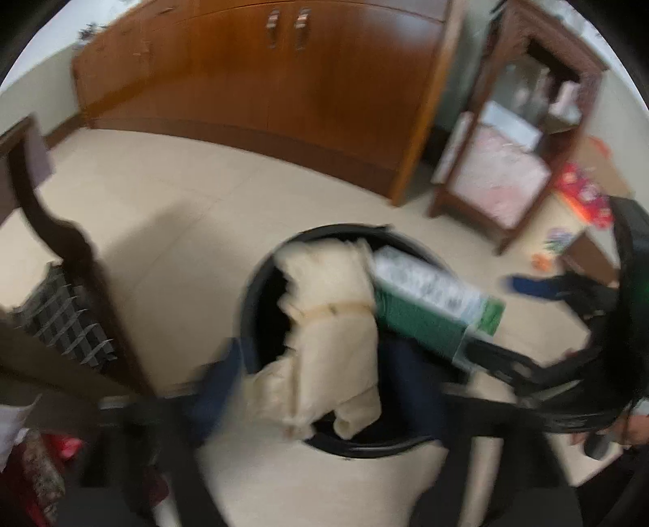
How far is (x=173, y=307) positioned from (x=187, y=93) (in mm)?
830

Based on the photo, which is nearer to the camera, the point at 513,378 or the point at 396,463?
the point at 513,378

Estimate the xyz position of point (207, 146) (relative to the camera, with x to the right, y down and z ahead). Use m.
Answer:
(-0.442, -0.527, 0.832)

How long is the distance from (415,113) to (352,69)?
0.631ft

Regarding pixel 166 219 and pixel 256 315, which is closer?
pixel 256 315

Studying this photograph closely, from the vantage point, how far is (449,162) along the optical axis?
566mm

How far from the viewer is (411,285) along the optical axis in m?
0.19

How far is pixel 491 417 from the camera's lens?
6.1 cm

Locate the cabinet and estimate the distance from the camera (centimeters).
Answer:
[260,69], 52.5 centimeters

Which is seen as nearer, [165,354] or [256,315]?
[256,315]

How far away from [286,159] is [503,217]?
0.73 m

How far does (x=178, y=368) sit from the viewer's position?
0.39 meters

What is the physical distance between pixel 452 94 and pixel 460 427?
1078 millimetres

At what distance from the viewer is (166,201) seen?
0.63 metres

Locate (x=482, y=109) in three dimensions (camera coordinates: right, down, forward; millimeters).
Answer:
(399, -402, 393)

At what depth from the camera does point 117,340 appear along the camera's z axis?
1.010 feet

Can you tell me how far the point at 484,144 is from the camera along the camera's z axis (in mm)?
476

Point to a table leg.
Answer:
[77, 260]

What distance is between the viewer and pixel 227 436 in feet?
1.10
